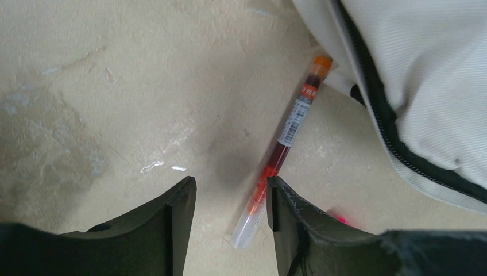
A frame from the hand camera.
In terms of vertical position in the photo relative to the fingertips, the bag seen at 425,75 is further up.
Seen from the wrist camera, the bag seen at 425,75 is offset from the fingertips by 0.080 m to the right.
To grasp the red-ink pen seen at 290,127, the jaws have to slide right.
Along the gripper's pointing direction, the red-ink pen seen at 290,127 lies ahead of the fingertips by 0.033 m.
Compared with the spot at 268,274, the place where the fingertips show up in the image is higher.
